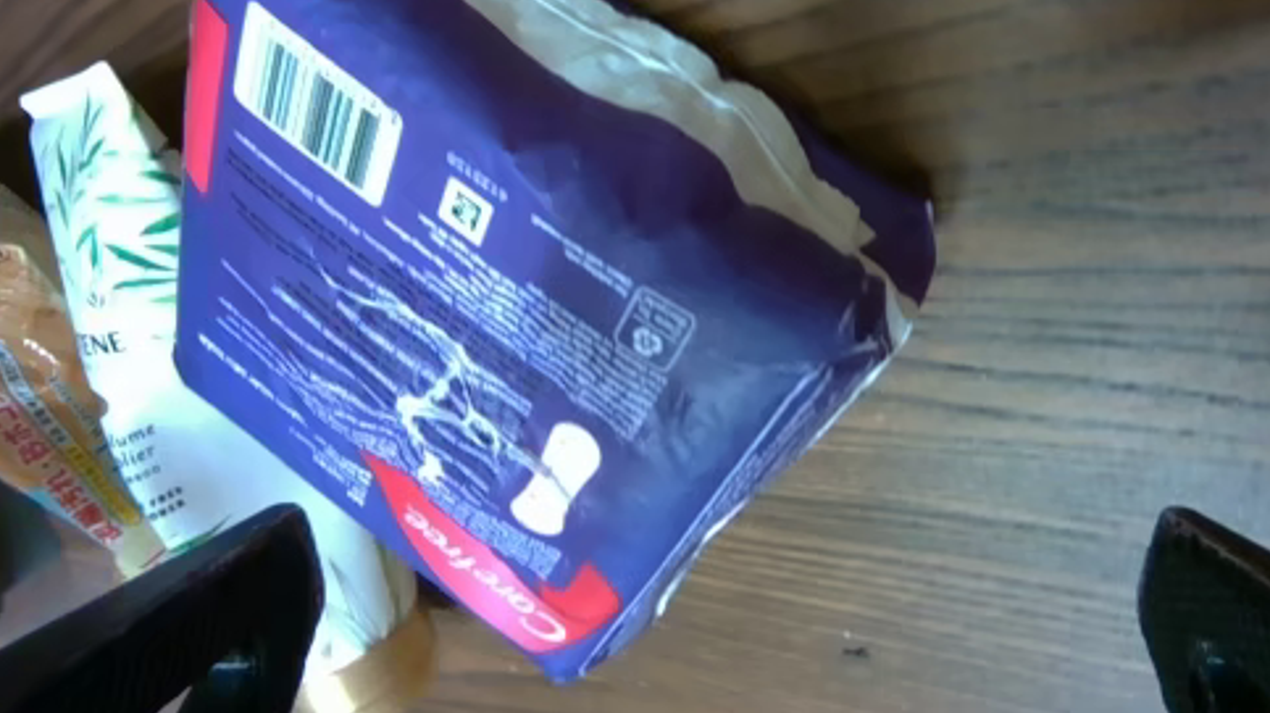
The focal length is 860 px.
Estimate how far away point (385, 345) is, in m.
0.148
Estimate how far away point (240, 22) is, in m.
0.133
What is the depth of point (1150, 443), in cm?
16.0
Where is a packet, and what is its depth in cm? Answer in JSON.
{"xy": [556, 282], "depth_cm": 12.7}
